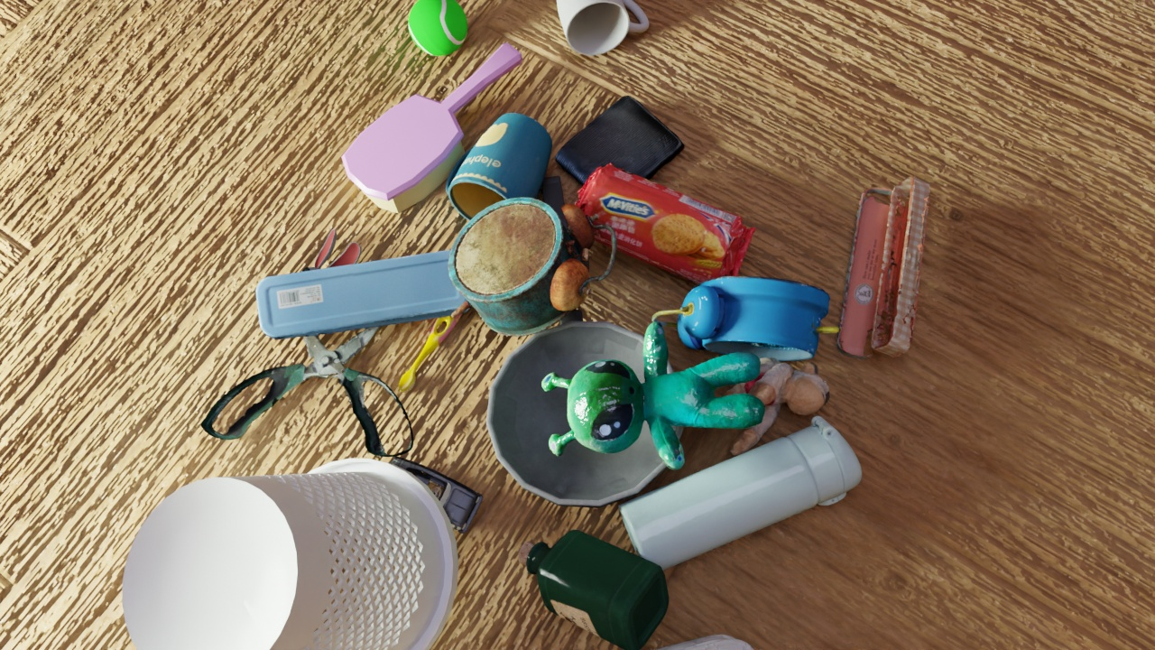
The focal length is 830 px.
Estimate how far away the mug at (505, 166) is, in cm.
85.3
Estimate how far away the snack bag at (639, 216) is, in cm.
80.7
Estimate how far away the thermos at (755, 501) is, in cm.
72.0
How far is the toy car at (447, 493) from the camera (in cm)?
75.3
